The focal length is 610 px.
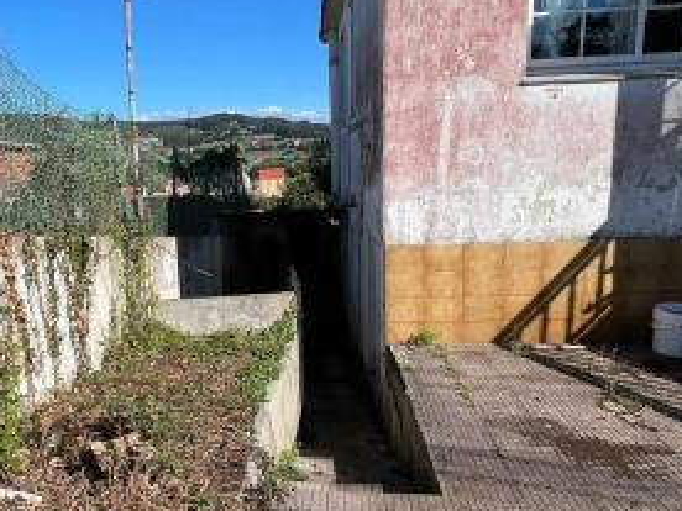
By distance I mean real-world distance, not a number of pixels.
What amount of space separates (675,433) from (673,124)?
10.6 ft

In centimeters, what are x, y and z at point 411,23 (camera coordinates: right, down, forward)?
(65, -226, 624)

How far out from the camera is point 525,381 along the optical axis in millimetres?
5722

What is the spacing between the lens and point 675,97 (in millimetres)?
6487

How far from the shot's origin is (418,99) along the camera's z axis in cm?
638

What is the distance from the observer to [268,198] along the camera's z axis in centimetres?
1577

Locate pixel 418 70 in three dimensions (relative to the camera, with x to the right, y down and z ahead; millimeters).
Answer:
(730, -1830, 6325)

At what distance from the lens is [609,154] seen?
21.4ft

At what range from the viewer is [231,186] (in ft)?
46.4

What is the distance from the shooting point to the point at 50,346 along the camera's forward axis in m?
4.40

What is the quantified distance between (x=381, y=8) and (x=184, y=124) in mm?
11127

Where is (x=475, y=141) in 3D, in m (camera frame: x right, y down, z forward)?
(1.31, -1.13, 6.45)

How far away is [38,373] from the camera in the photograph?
414cm

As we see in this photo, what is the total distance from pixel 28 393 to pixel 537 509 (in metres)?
3.32

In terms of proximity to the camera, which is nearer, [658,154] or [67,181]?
[67,181]

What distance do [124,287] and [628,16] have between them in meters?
5.86

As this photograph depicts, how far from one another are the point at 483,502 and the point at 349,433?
339 cm

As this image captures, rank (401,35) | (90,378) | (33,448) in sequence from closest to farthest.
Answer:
(33,448) < (90,378) < (401,35)

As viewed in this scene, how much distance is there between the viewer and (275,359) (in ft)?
19.8

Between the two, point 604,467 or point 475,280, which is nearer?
point 604,467

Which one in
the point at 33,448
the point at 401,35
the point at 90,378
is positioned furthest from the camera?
the point at 401,35

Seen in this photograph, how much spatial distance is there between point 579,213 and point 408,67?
228cm

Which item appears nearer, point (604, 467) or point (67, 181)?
point (604, 467)
